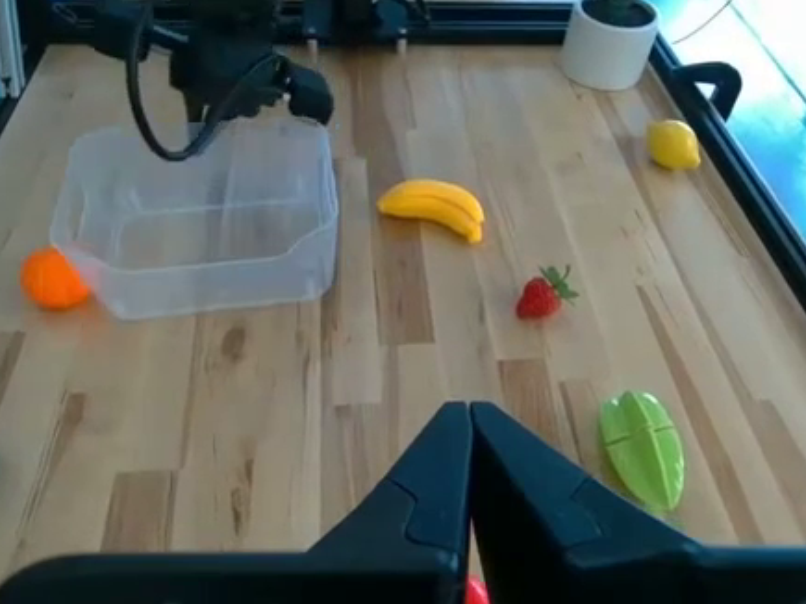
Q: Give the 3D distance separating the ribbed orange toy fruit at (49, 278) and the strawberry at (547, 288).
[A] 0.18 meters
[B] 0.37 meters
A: [B] 0.37 meters
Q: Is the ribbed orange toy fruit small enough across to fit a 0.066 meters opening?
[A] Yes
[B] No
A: [A] Yes
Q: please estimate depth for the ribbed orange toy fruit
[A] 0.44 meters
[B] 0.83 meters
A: [A] 0.44 meters
